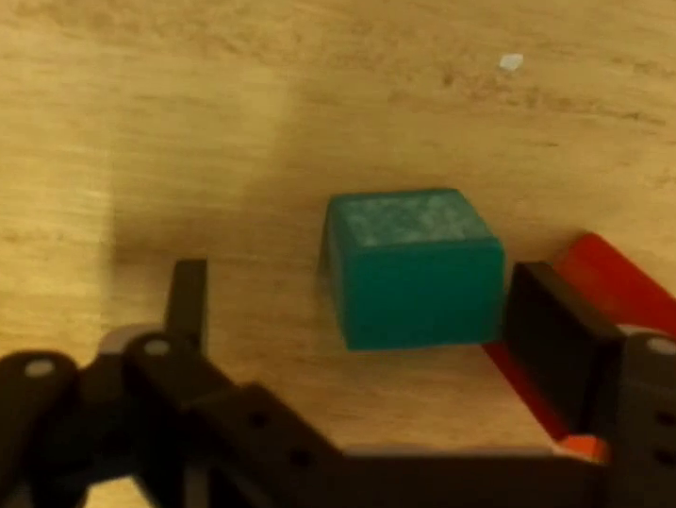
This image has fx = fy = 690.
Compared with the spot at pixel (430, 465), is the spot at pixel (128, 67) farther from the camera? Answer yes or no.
Yes

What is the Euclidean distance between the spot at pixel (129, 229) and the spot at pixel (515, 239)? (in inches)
Roughly 3.9 inches.

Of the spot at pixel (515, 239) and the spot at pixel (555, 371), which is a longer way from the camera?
The spot at pixel (515, 239) sits farther back.

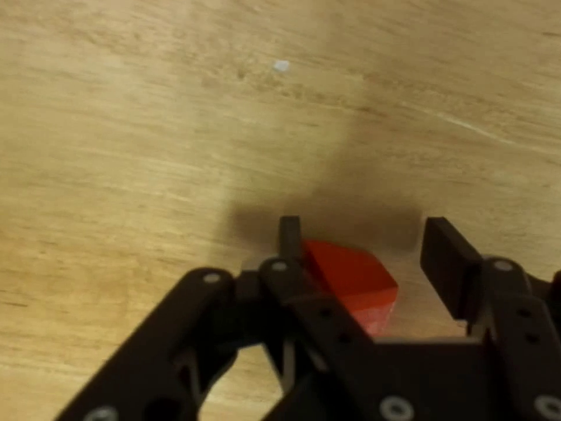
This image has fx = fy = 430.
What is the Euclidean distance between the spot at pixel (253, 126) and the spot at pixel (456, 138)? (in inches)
Roughly 2.9 inches.

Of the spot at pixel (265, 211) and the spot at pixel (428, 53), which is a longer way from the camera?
The spot at pixel (265, 211) sits farther back.

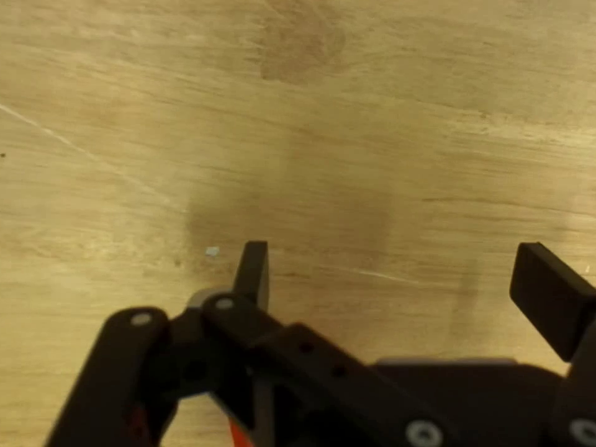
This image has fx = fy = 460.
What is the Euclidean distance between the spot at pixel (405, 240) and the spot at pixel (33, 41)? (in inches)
Roughly 6.0 inches.

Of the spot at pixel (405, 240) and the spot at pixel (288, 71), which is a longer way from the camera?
The spot at pixel (405, 240) sits farther back.

